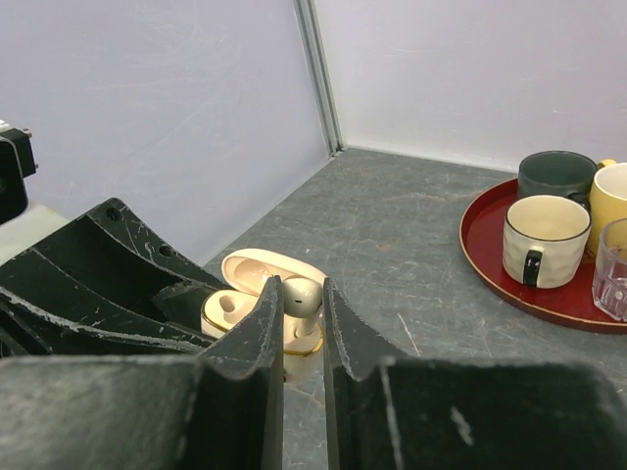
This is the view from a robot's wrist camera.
Query: is the cream-white earbud located at <305, 292> closer than 4 inches to the camera
Answer yes or no.
Result: No
Query: Depth estimate for the surface at <54, 27>, please. (in inches) Reply in plain English.
Result: The scene depth at the surface at <54, 27> is 19.4 inches.
Query: Tell me how far into the scene the surface at <581, 129> sits, measured from the camera. (in inches) Reply in plain English.
Result: Relative to the camera, the surface at <581, 129> sits at a depth of 23.4 inches.
Query: From this vantage point, how far off is the surface at <396, 313> (inches)? Reply in plain English.
Result: The distance from the camera to the surface at <396, 313> comes out to 19.7 inches.
Query: What's farther from the viewpoint: the surface at <443, 309> or the surface at <330, 350>? Reply in plain English.
Result: Checking the surface at <443, 309> against the surface at <330, 350>, the farther from the camera turns out to be the surface at <443, 309>.
Query: how far between the surface at <443, 309> and the cream-white earbud located at <305, 292>
(in inches) Reply in plain English.
Result: A string stretched from the surface at <443, 309> to the cream-white earbud located at <305, 292> would measure 15.5 inches.
Query: i need the depth for the surface at <52, 189>
(in inches) Reply in plain English.
Result: From the viewpoint of this photo, the surface at <52, 189> is 21.2 inches away.
Query: how far the surface at <52, 189> from the surface at <54, 27>
(in inches) Reply in plain English.
Result: Measured in 3D, the distance from the surface at <52, 189> to the surface at <54, 27> is 8.4 inches.
